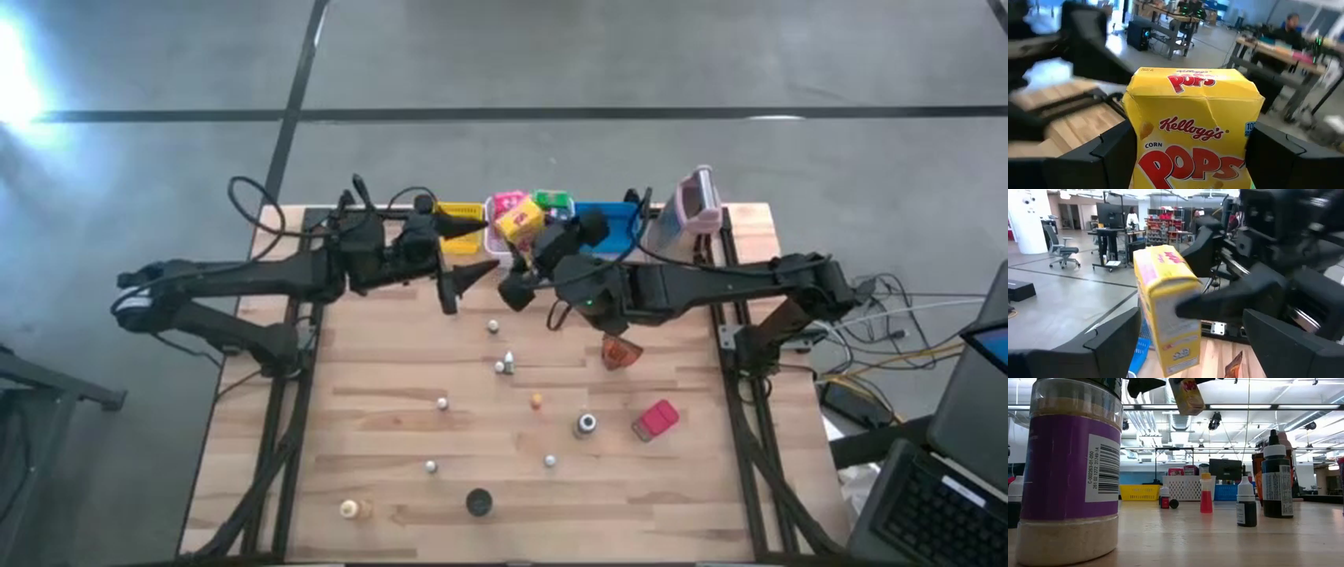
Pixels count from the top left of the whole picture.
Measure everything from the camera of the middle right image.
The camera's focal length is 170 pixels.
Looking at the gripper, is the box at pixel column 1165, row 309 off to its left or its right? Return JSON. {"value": "left"}
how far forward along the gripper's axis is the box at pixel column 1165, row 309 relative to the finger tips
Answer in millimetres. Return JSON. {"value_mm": 15}
